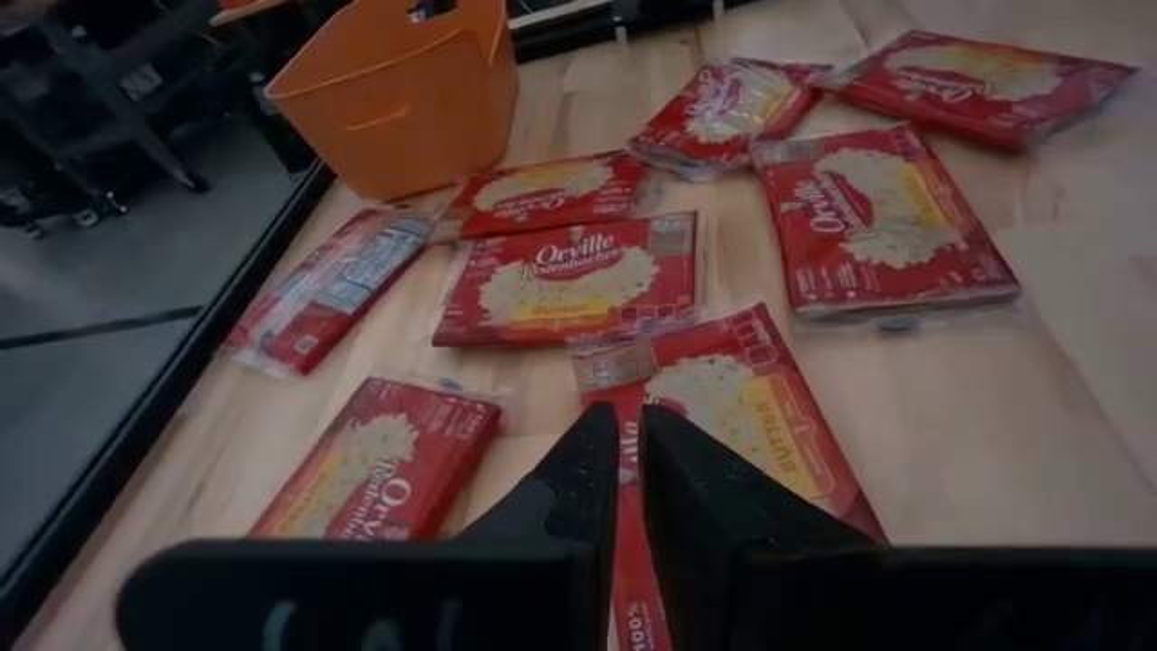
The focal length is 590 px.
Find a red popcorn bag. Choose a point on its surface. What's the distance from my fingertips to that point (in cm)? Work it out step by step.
Where the fingertips would meet: pixel (636, 433), depth: about 11.0 cm
Red popcorn bag: pixel (1002, 93), depth: about 37.5 cm
Forward = object depth - fingertip depth = 37.5 - 11.0 = 26.5 cm
Right of the fingertips: about 26.2 cm
Down from the fingertips: about -17.3 cm
Total distance = sqrt(forward^2 + right^2 + down^2) = sqrt(26.5^2 + 26.2^2 + (-17.3)^2) = 41.1 cm
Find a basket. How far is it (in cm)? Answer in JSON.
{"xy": [395, 89], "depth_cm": 45.0}
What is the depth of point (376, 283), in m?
0.435
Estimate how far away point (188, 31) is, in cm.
310.6
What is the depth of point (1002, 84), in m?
0.381
